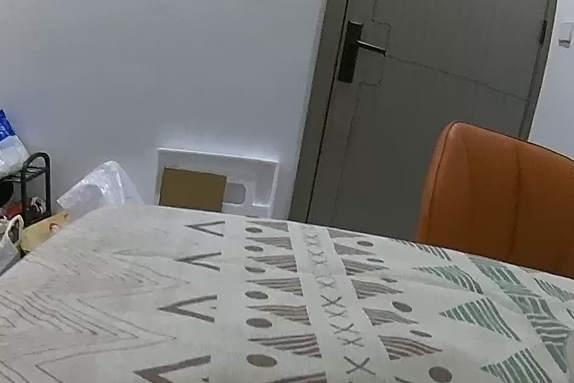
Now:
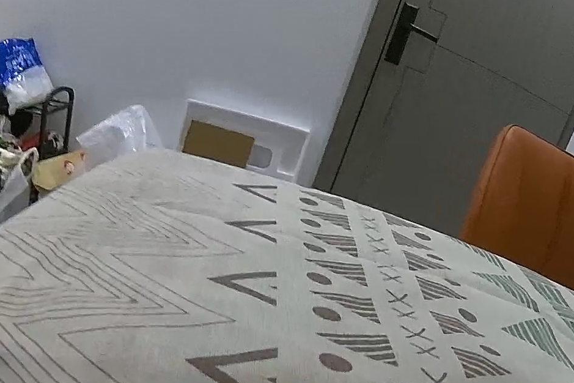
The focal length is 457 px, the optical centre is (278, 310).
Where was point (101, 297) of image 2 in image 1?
[68, 333]
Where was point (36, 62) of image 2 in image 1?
[9, 132]
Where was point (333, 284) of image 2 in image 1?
[269, 297]
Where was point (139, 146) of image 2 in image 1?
[117, 200]
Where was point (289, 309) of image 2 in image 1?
[225, 323]
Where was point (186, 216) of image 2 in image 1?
[141, 260]
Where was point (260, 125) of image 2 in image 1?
[229, 163]
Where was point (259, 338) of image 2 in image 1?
[197, 349]
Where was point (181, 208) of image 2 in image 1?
[137, 253]
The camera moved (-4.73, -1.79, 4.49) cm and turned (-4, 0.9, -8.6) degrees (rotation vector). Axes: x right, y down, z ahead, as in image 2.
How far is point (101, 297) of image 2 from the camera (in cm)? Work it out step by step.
In image 1: (68, 333)
Lens distortion: too large to triangulate
Depth: about 22.9 cm
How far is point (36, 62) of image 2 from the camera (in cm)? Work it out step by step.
In image 1: (9, 132)
Lens distortion: too large to triangulate
Depth: about 138.6 cm
